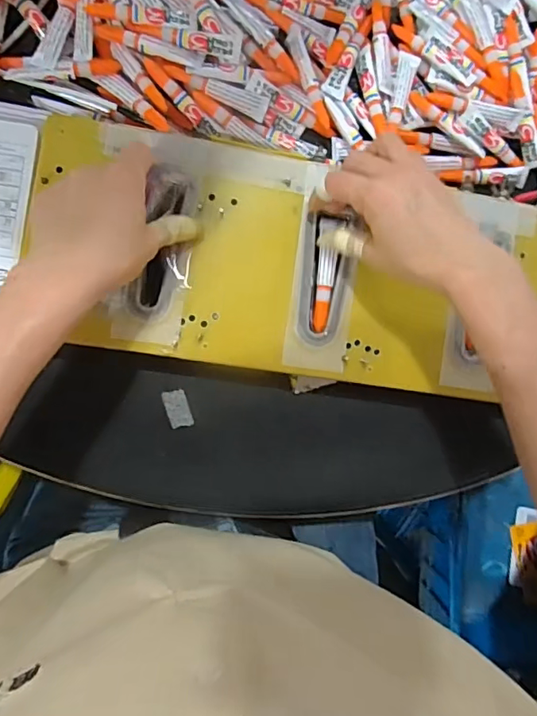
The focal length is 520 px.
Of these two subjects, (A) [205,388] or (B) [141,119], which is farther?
(A) [205,388]

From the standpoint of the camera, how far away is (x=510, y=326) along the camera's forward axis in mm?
308

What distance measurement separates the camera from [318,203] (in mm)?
385

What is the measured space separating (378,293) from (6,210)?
11.51 inches

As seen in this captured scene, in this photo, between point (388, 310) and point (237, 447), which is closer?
point (388, 310)

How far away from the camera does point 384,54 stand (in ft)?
1.377

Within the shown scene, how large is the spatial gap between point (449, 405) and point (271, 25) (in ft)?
1.167

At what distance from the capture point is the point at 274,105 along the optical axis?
41.5 cm

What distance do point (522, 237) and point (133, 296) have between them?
32.1cm

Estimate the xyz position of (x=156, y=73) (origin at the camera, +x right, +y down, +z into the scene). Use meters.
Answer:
(-0.088, -0.226, 0.397)

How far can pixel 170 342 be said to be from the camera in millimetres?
398

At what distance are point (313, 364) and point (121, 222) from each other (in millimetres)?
178

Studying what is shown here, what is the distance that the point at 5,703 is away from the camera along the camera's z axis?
0.695ft

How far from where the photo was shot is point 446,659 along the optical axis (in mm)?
284

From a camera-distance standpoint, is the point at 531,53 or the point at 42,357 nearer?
the point at 42,357

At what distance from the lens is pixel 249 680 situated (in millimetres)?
220

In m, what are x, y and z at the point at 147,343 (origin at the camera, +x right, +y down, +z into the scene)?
(-0.091, -0.012, 0.397)

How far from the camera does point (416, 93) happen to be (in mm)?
433

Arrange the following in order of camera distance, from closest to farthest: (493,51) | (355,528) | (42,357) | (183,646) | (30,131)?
(183,646), (42,357), (30,131), (493,51), (355,528)

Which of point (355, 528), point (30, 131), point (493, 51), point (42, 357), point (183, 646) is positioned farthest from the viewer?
point (355, 528)

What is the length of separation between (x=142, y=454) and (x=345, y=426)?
0.581ft

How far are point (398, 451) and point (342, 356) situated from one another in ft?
0.400

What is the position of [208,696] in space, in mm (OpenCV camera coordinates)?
(-22, 127, 213)
